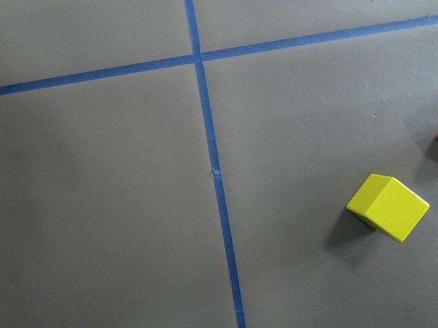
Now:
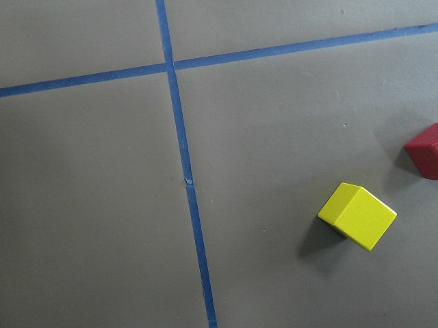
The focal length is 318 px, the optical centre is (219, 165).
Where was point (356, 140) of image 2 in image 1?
[386, 130]
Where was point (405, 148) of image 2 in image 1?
[436, 139]
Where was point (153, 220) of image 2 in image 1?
[181, 211]
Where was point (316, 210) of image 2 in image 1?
[345, 201]
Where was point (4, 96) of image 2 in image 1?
[36, 88]
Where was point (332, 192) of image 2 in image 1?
[361, 183]
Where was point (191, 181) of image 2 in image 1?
[219, 172]
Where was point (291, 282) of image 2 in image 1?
[319, 274]
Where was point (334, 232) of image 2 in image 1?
[363, 224]
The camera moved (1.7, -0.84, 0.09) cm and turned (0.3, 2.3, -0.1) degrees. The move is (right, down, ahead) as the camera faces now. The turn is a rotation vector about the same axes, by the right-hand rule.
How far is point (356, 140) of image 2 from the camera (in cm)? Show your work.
Match in image 1: (386, 130)
Lens distortion: small
With the camera's turn undone = (386, 130) rotated by (-0.3, -2.3, 0.1) degrees = (370, 133)
Disparity in x = 370 - 356 = 14 px
Pixels from centre = 370 - 219 = 151 px
Depth = (focal length · move right - pixels from centre · move ahead) / disparity = (318 · 1.7 - 151 · 0.09) / 14 = (540.6 - 13.59) / 14 = 527.01 / 14 = 37.6 cm
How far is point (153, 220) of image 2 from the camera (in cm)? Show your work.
Match in image 1: (181, 211)
Lens distortion: small
With the camera's turn undone = (181, 211) rotated by (-0.3, -2.3, 0.1) degrees = (168, 213)
Disparity in x = 168 - 153 = 15 px
Pixels from centre = 168 - 219 = -51 px
Depth = (focal length · move right - pixels from centre · move ahead) / disparity = (318 · 1.7 - (-51) · 0.09) / 15 = (540.6 - (-4.59)) / 15 = 545.19 / 15 = 36.3 cm
